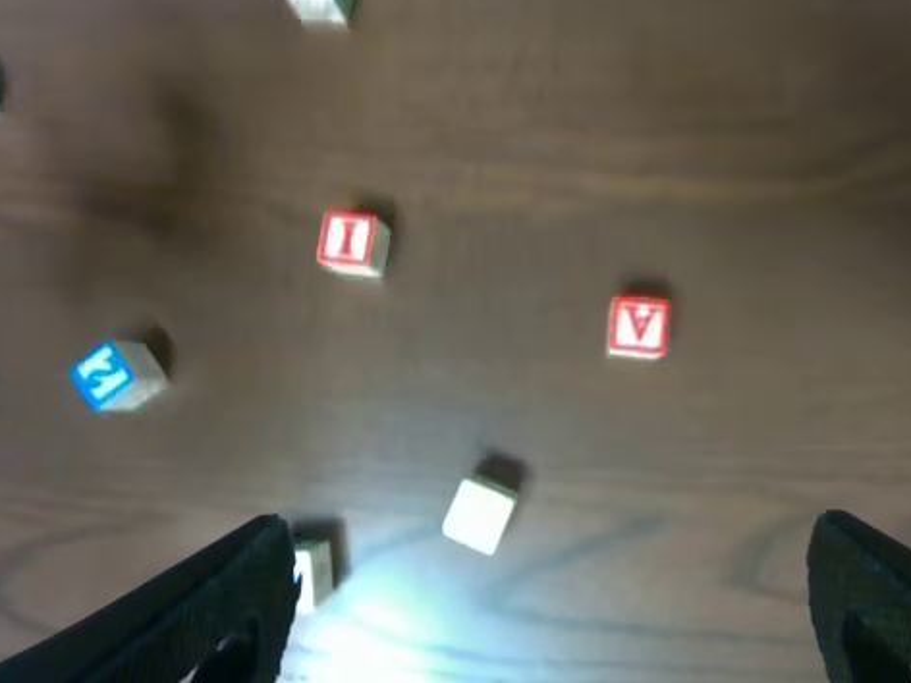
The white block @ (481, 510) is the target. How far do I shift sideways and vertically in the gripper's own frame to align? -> Left by 3.3 cm, down by 15.2 cm
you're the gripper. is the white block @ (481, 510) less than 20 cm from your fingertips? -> No
